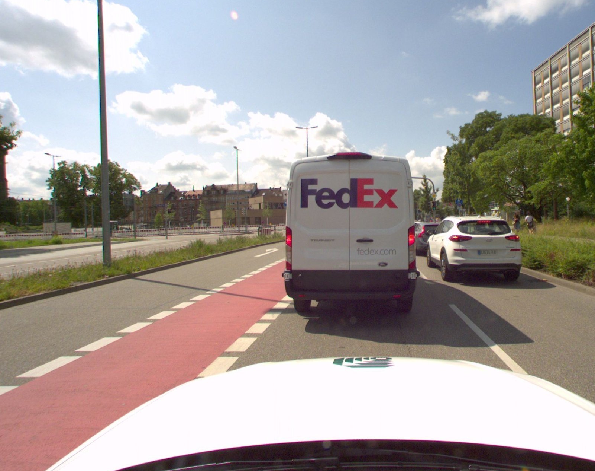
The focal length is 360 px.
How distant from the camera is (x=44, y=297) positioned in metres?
8.37

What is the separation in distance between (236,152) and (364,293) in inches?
2059

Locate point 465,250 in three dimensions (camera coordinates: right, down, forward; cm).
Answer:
(400, 35, 804)

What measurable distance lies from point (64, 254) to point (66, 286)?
17.5 meters

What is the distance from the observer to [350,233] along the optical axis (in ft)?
17.2

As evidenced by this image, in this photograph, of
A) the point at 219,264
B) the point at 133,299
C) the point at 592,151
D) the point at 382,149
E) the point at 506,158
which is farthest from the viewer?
the point at 506,158

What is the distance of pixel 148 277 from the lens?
434 inches

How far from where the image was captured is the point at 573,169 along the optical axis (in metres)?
15.4

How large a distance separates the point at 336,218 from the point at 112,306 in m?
4.62

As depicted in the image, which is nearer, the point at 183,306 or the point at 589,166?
the point at 183,306

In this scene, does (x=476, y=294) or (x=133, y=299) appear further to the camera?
(x=133, y=299)

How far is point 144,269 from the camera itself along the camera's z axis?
11830 millimetres

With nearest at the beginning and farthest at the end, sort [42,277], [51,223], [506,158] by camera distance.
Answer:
1. [42,277]
2. [506,158]
3. [51,223]

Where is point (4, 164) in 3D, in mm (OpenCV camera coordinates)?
(-19518, -4886, 28194)

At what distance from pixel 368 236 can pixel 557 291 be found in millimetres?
4770

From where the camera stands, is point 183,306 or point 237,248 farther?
point 237,248

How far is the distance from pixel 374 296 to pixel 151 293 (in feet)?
17.5

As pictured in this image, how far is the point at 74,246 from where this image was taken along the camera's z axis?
27.3m

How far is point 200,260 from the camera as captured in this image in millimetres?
15015

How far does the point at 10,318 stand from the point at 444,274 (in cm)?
846

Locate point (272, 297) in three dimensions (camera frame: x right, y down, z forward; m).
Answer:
(-0.43, 1.23, 7.56)

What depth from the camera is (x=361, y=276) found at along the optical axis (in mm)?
5141

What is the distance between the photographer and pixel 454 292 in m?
7.30
